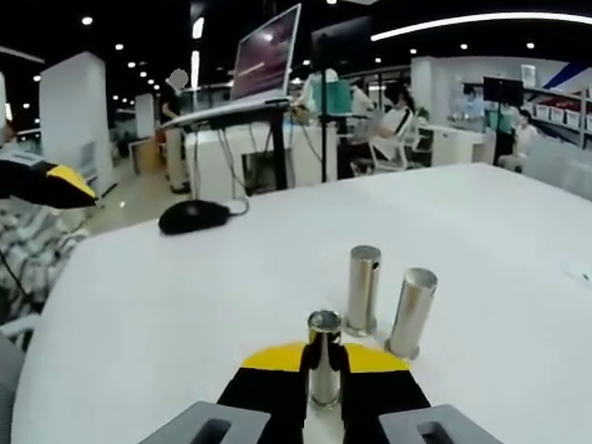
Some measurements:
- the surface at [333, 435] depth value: 0.104 metres
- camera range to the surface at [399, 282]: 0.225 metres
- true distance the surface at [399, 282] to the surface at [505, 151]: 4.111 metres
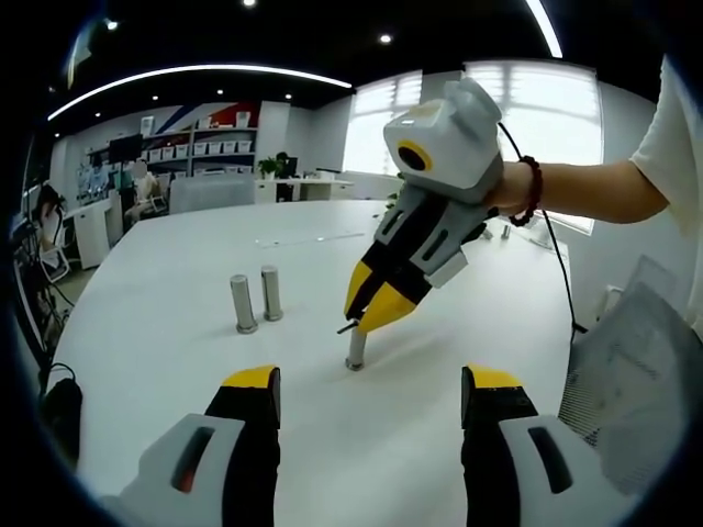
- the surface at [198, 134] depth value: 3.255 metres
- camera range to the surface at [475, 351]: 0.247 metres
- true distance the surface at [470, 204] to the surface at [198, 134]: 5.484 metres
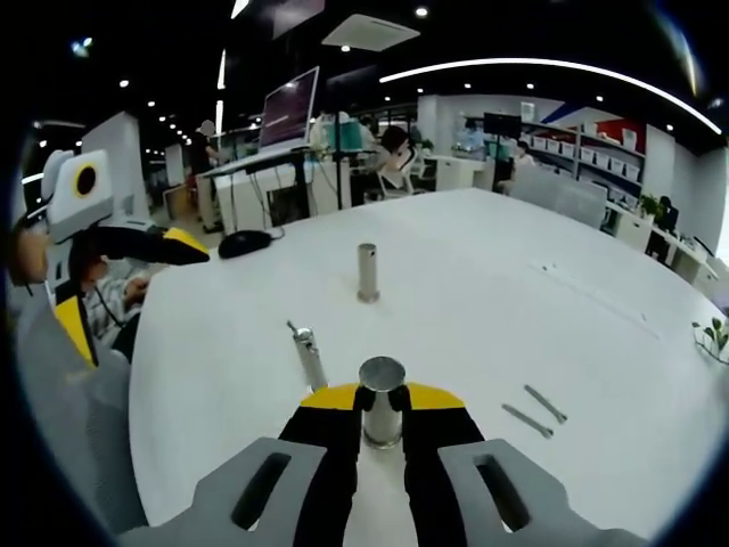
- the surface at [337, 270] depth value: 0.338 metres
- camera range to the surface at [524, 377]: 0.173 metres
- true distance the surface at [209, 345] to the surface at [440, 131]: 6.091 metres
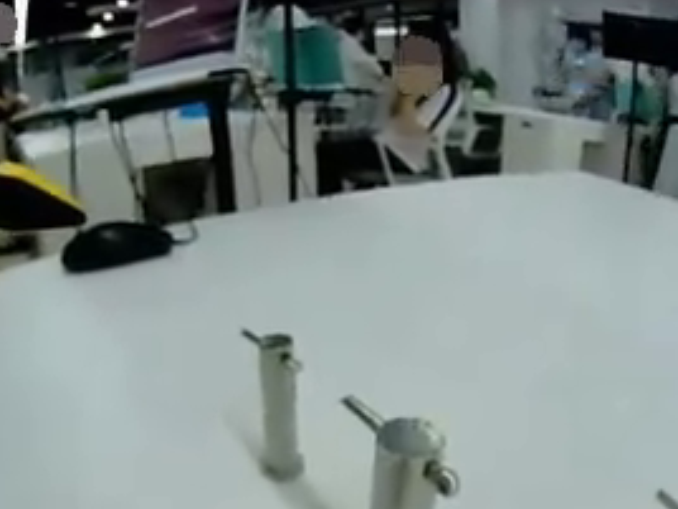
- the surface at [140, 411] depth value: 0.254 metres
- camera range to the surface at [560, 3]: 5.118 metres
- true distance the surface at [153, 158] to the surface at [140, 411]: 1.920 metres
